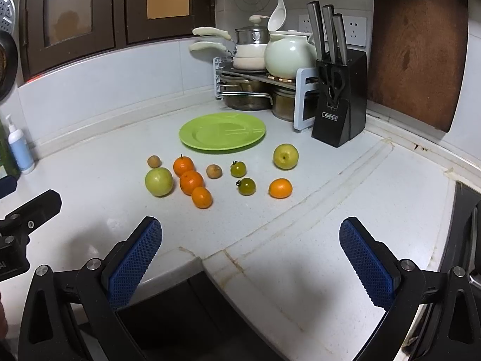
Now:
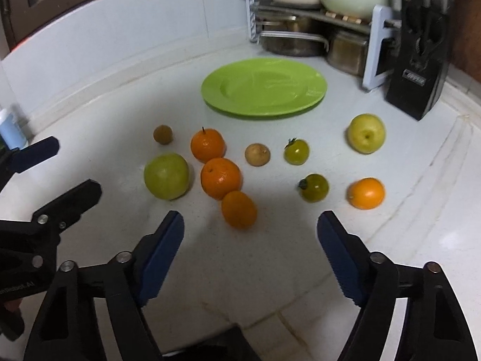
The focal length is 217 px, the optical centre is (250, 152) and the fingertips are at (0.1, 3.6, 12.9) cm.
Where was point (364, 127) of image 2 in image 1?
[281, 151]
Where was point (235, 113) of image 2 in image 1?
[201, 149]
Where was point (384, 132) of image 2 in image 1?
[296, 154]
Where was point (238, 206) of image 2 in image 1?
[201, 195]
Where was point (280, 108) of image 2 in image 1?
[231, 145]
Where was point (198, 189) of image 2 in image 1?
[178, 190]
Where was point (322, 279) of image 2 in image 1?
[251, 233]
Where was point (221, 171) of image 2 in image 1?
[191, 177]
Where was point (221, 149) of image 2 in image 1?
[192, 168]
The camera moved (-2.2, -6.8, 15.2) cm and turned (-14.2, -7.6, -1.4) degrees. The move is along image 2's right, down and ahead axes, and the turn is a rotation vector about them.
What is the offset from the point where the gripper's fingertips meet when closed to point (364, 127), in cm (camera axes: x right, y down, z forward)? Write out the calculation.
Same point in image 1: (281, 151)
Lens distortion: too large to triangulate
Depth by eye: about 23.2 cm
Right of the camera: about 13.4 cm
Down from the camera: about -3.0 cm
From the fingertips = (right, down, depth) - fingertips = (13.4, -3.0, 23.2) - (0.1, 3.6, 12.9) = (13.3, -6.6, 10.3) cm
Between the fingers? no
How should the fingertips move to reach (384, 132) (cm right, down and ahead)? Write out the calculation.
Same point in image 1: (296, 154)
Lens distortion: too large to triangulate
Depth by eye: about 22.6 cm
Right of the camera: about 16.1 cm
Down from the camera: about -2.3 cm
From the fingertips = (right, down, depth) - fingertips = (16.1, -2.3, 22.6) - (0.1, 3.6, 12.9) = (16.0, -5.9, 9.7) cm
Between the fingers? no
